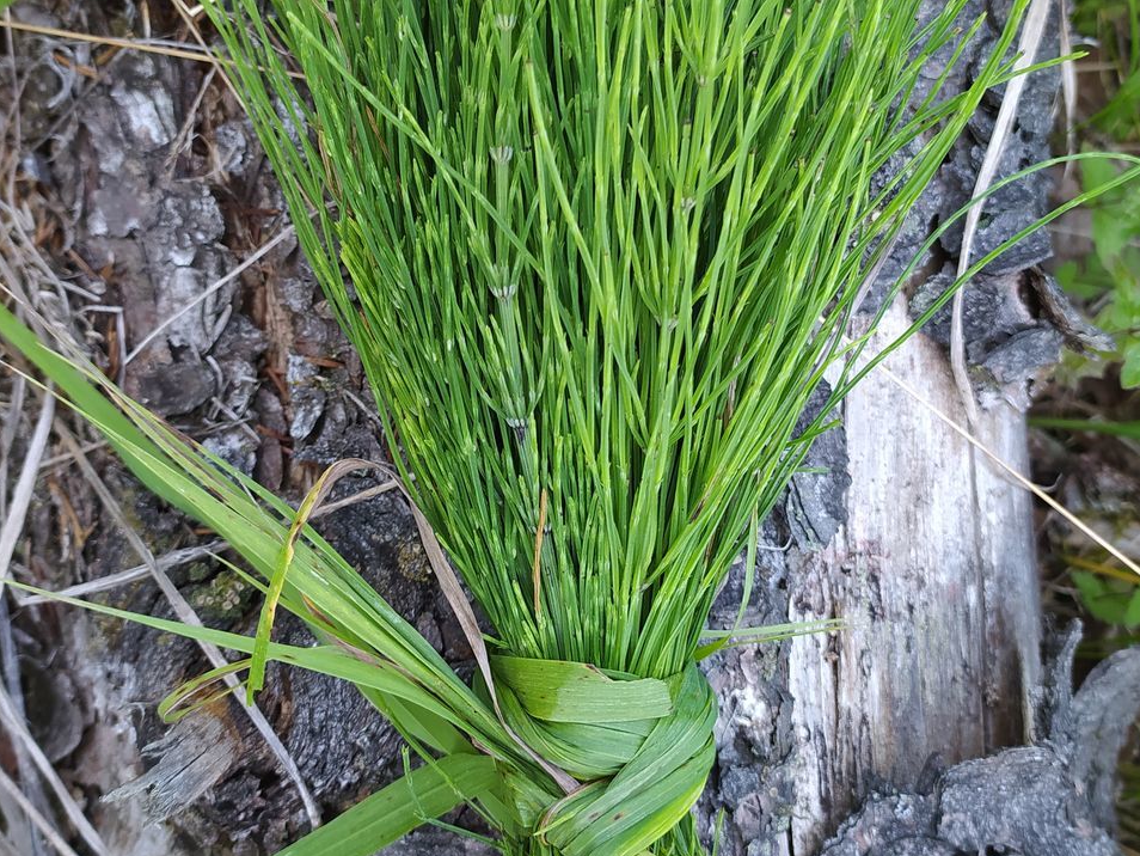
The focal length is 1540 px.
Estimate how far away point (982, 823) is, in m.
0.390
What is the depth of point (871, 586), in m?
0.403
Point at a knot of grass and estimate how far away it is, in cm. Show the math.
Location: (612, 752)
Edges: (537, 659), (670, 831)
Size in the image = √((670 − 537)² + (831 − 659)²) = 217 px
Real size ≈ 4.7 cm
Distance from the camera = focal length × real size ÷ size in the image = 1540 × 4.7 ÷ 217 = 33.4 cm
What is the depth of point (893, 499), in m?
0.408
